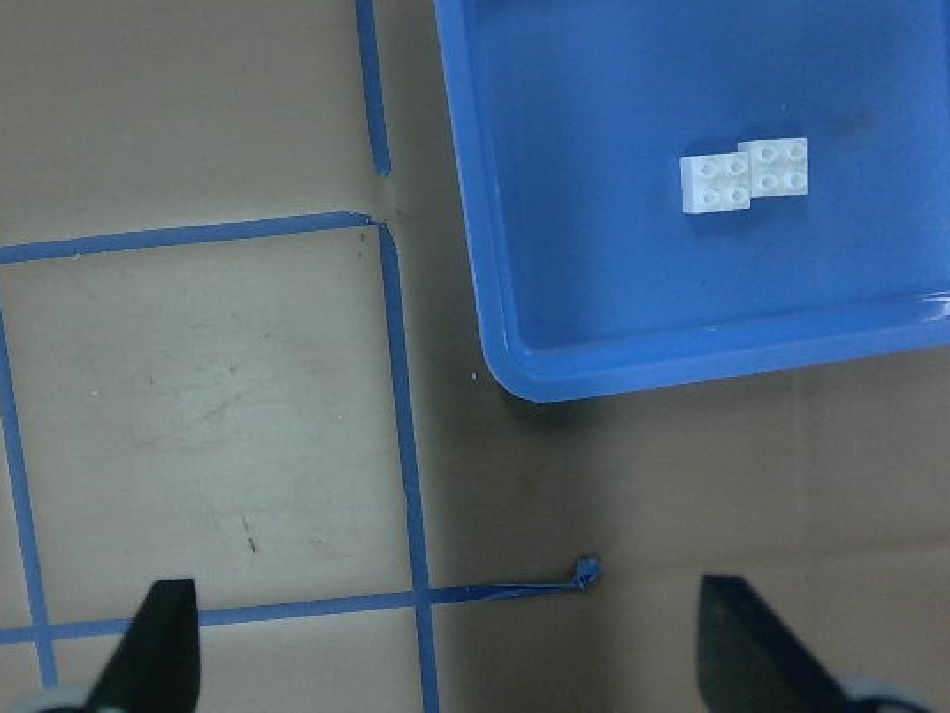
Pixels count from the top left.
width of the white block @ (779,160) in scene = 31 mm
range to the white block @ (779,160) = 462 mm
